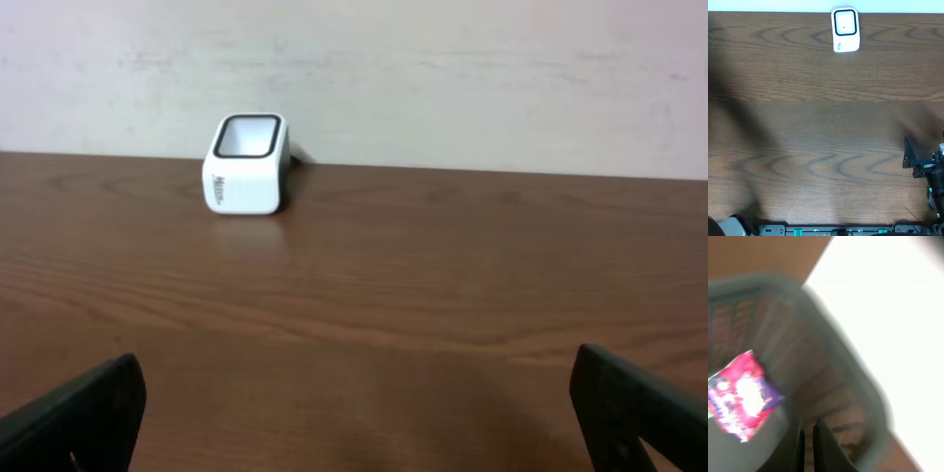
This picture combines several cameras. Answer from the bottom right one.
- Camera-to-red-and-purple packet near (x=738, y=397) range?
- The distance from the camera to the red-and-purple packet near (x=738, y=397) is 15.5 in.
- Kindly provide the distance between the red-and-purple packet near (x=738, y=397) and the spot at pixel (x=782, y=250).
- The spot at pixel (x=782, y=250) lies at a distance from the red-and-purple packet near (x=738, y=397) of about 12.6 in.
- Determine whether the spot at pixel (x=859, y=274) or the spot at pixel (x=729, y=257) is closer to the camera.
- Of the spot at pixel (x=859, y=274) and the spot at pixel (x=729, y=257), the lower depth value goes to the spot at pixel (x=729, y=257).
- Is the spot at pixel (x=752, y=348) nearer to the point the photo was taken from than the spot at pixel (x=925, y=450)?
- Yep.
